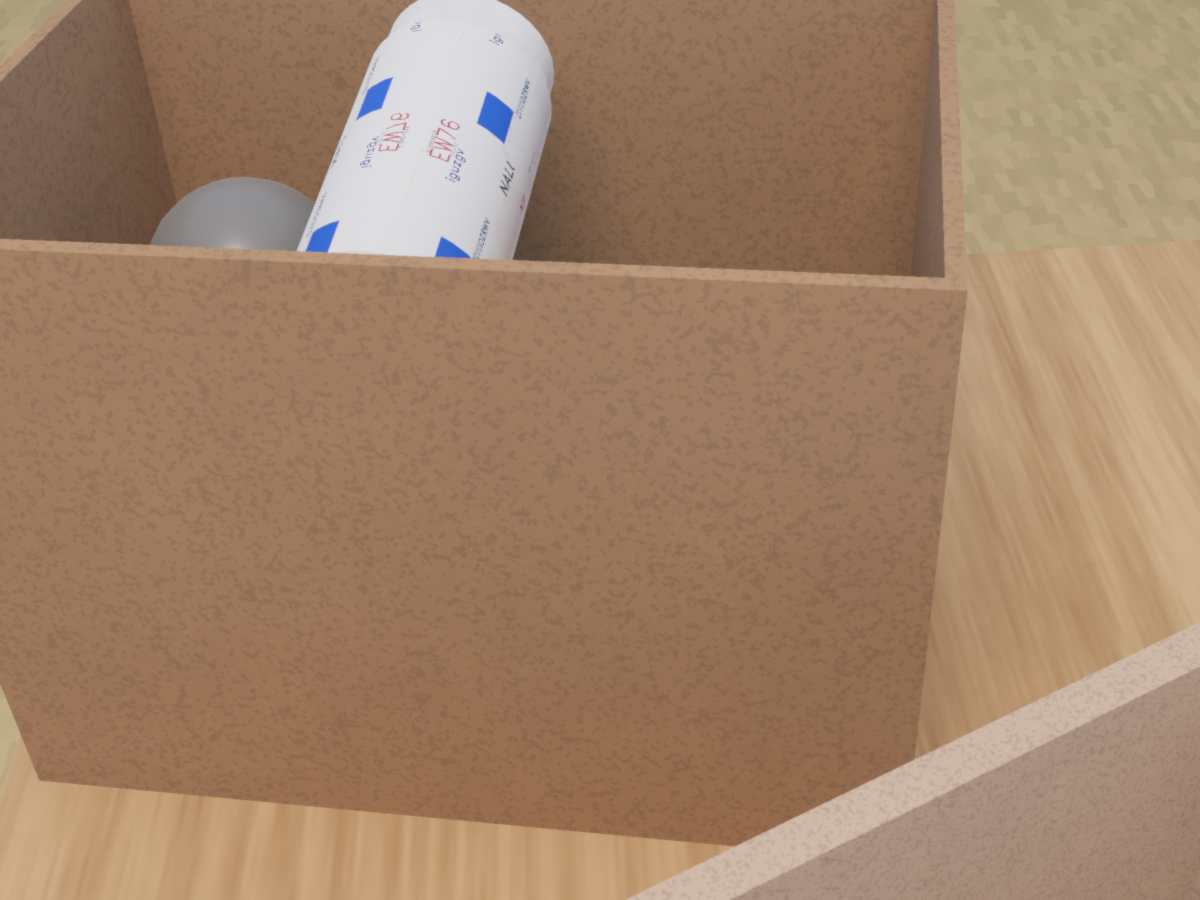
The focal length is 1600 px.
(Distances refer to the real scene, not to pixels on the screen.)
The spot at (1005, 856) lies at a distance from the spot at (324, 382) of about 21.1 cm.
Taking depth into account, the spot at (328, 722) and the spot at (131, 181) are 22.1 cm apart.
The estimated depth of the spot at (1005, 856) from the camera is 35.7 cm.
